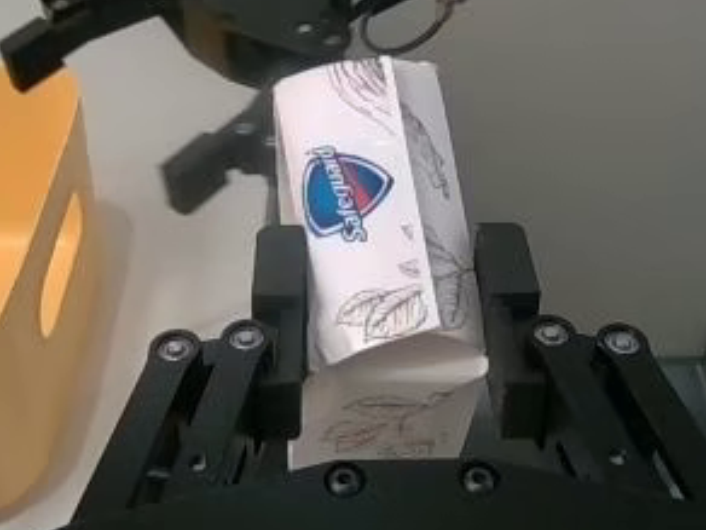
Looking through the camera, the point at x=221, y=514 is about 11.8cm away.
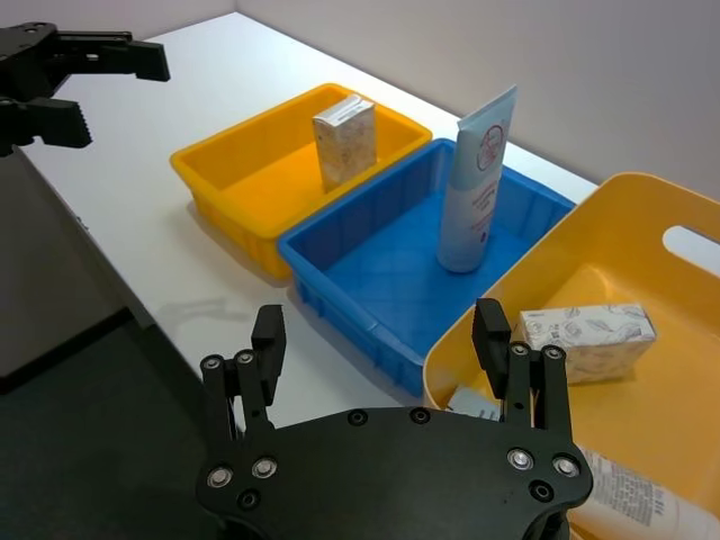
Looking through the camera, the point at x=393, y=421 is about 12.1cm away.
